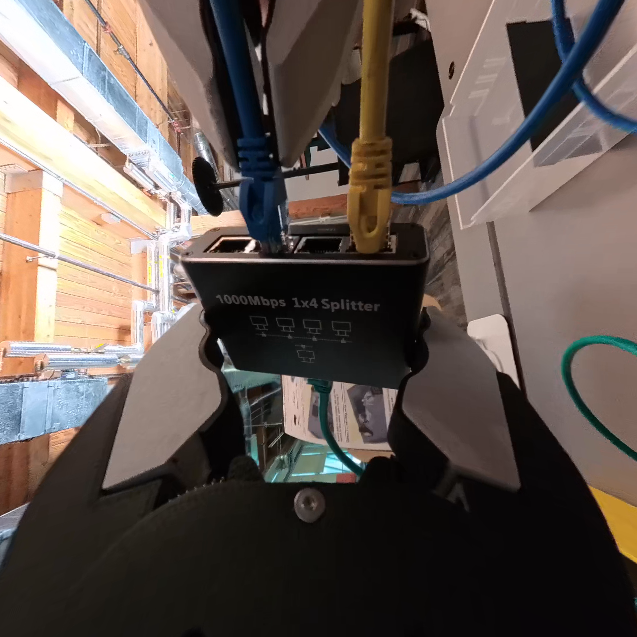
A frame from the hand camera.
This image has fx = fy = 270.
true distance the grey table at (551,345) to the spot at pixel (527,31): 42 cm
true distance the spot at pixel (590,74) to the spot at pixel (241,372): 469 cm
true distance the spot at pixel (239,318) to the spot at pixel (355,76): 139 cm
true distance the spot at pixel (613,469) to the spot at pixel (230,323): 50 cm
extra camera distance the grey table at (551,345) compared to the spot at pixel (613,469): 8 cm
the spot at pixel (590,74) compared to the spot at pixel (230,323), nearer: the spot at pixel (230,323)
viewer distance to the spot at pixel (241,372): 454 cm
proximity winner the spot at pixel (527,31) vs the spot at pixel (355,76): the spot at pixel (527,31)
